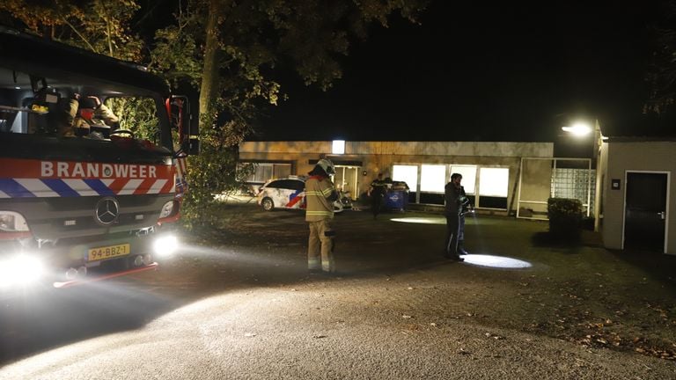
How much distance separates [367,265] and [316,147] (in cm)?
1891

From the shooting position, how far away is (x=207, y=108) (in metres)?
14.1

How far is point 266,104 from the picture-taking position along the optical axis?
101 feet

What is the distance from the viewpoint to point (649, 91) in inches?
504

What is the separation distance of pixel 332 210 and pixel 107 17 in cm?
821

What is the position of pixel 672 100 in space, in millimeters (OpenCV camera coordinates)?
(6997, -1867, 11297)

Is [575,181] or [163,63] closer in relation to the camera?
[163,63]

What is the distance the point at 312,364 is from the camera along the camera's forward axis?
4859 millimetres

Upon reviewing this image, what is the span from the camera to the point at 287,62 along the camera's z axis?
1662cm

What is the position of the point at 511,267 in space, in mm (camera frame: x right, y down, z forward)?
(3414, 1530, 10617)

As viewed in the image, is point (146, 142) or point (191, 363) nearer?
point (191, 363)

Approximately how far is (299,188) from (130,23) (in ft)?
28.3

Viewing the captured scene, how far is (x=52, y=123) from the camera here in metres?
5.95

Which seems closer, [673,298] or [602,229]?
[673,298]

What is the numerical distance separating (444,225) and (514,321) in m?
12.3

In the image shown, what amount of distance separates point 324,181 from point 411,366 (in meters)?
4.69

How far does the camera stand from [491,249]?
523 inches

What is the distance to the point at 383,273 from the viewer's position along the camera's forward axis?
9.66m

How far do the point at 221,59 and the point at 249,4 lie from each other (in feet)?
5.99

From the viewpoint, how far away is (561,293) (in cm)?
848

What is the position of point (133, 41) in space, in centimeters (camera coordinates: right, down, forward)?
(-542, -393, 1433)

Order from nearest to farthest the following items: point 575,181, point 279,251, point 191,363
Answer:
point 191,363
point 279,251
point 575,181

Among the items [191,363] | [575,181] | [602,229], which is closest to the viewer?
[191,363]
